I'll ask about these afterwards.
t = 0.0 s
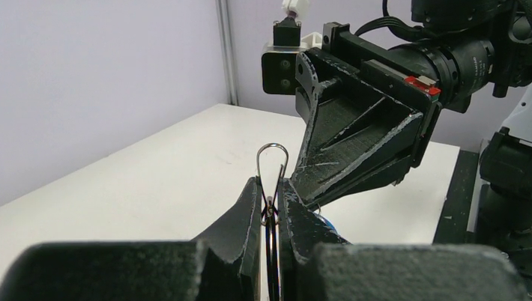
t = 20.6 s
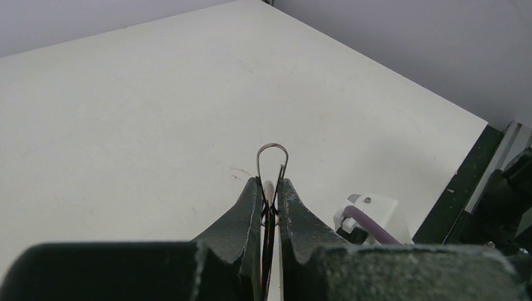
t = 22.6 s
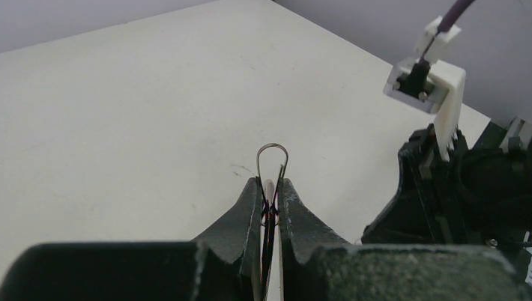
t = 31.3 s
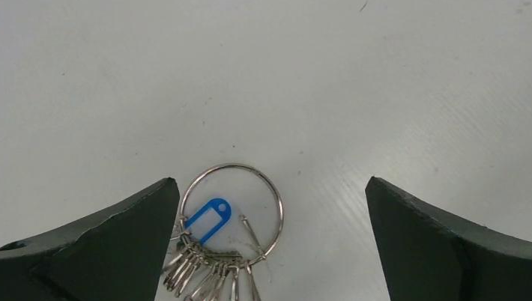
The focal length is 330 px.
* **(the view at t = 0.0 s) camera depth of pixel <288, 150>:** 744 mm
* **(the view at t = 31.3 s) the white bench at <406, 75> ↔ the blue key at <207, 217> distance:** 205 mm
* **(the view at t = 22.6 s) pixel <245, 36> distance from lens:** 743 mm
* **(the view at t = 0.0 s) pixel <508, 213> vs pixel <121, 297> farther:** Pixel <508, 213>
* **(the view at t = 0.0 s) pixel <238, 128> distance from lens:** 882 mm
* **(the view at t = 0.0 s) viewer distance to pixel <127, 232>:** 537 mm
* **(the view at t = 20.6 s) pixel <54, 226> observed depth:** 382 mm
